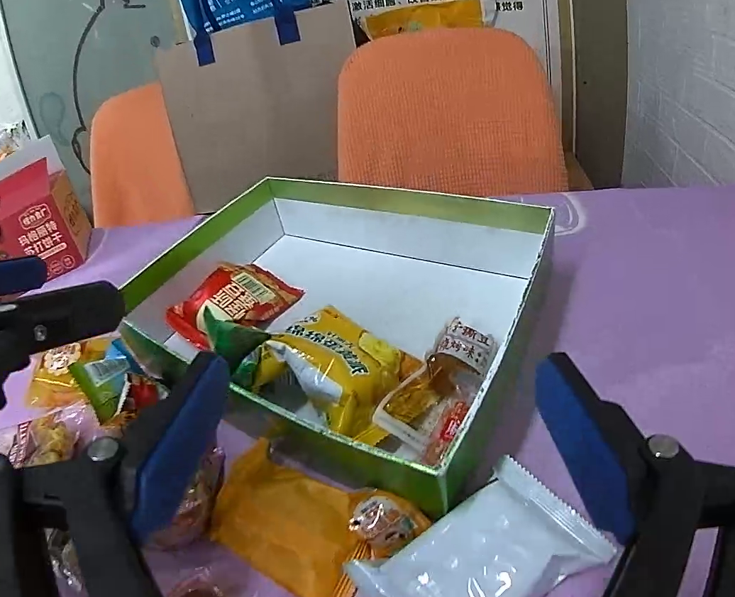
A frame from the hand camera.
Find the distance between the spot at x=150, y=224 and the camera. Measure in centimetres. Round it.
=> about 54 centimetres
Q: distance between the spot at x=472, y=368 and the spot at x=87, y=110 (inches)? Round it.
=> about 55 inches
